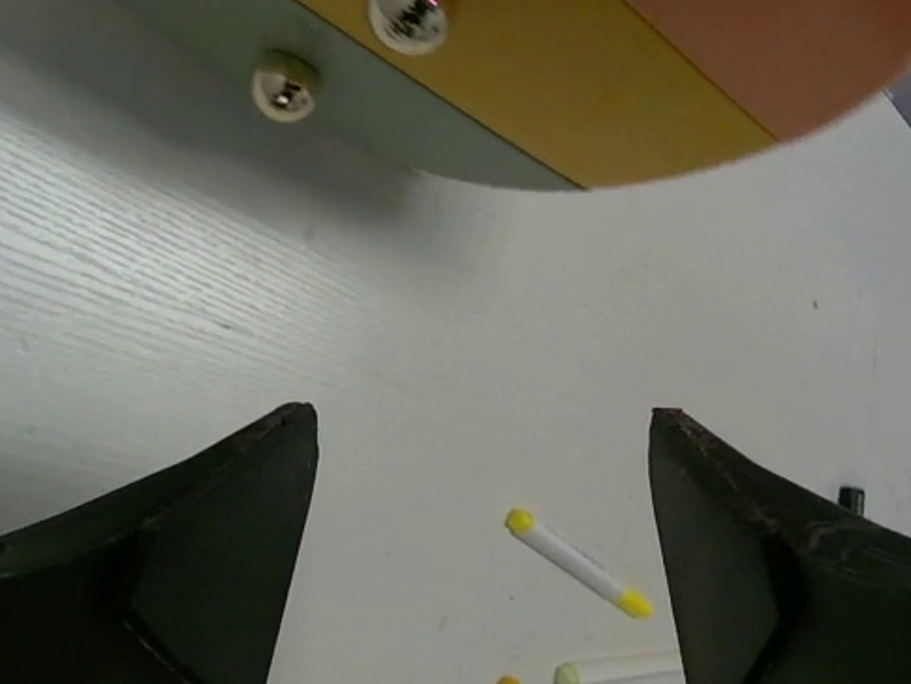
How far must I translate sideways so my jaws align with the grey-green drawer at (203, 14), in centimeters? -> Should be 8.8 cm left.
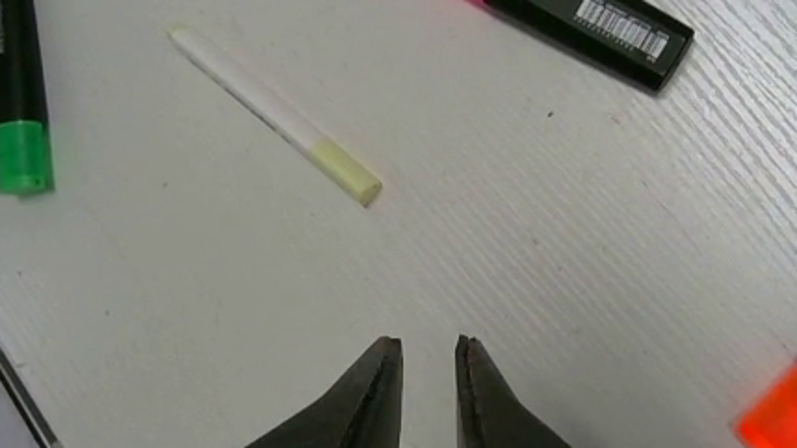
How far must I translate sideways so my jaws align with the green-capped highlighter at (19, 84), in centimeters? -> Should be 20.6 cm left.
